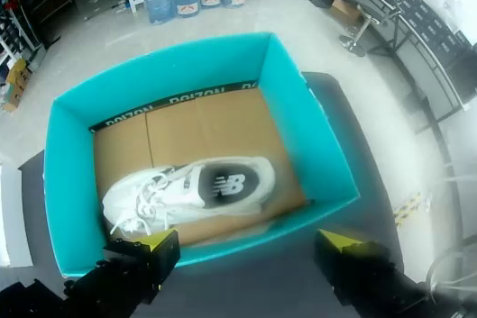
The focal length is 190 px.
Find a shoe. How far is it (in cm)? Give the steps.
Position in the image: (153, 199)
Opposite edges: (183, 166), (194, 220)
Size in pixels = √((194 - 183)² + (220 - 166)²) = 55 px
Actual size ≈ 7.1 cm
Distance from the camera = focal length · actual size / size in pixels = 190 · 7.1 / 55 = 24.5 cm
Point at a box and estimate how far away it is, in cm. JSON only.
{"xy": [150, 80], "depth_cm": 27.5}
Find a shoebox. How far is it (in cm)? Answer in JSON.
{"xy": [225, 95], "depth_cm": 38.4}
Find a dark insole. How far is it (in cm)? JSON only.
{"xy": [225, 184], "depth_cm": 29.2}
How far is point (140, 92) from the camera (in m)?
0.29
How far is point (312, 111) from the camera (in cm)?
24.6
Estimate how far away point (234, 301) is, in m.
0.28
